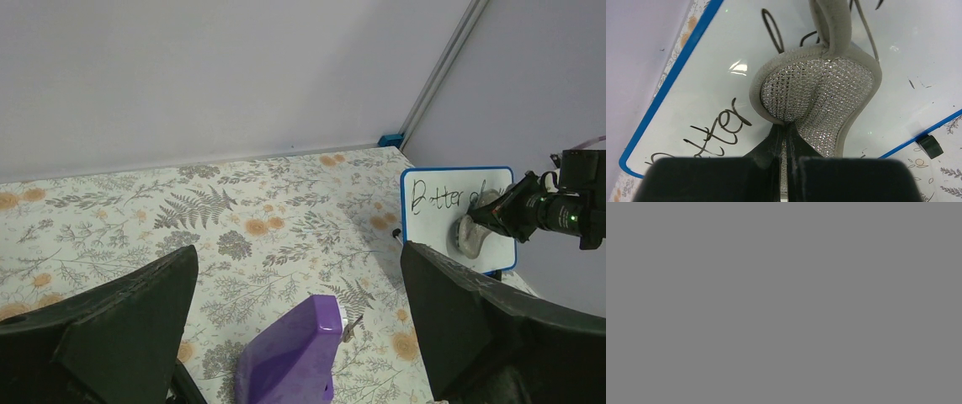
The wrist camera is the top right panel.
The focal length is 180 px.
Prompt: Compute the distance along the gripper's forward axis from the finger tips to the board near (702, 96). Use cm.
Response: 0.7 cm

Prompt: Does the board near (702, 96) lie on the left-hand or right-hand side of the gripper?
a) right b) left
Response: b)

